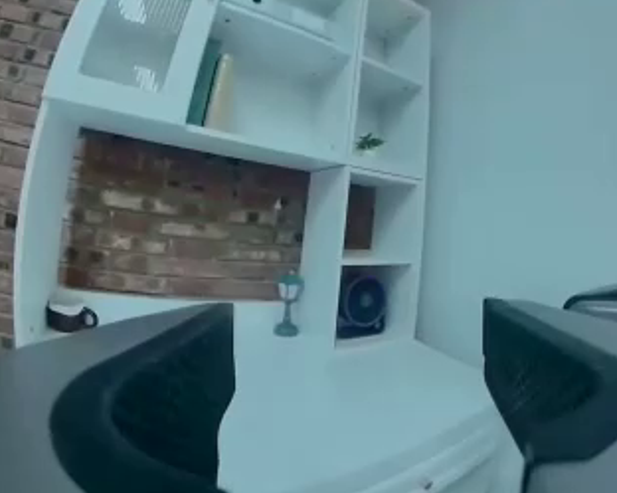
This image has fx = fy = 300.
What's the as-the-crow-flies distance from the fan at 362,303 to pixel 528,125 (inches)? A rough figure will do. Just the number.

31

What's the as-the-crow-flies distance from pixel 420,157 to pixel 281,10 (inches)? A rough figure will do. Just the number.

24

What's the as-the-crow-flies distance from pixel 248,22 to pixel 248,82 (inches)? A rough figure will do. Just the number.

9

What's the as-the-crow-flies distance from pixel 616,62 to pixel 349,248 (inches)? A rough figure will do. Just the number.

43

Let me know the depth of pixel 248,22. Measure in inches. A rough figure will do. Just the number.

26

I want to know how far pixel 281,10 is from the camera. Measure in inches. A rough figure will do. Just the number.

25

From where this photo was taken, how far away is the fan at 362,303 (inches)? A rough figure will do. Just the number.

37

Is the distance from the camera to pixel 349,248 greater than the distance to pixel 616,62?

Yep.

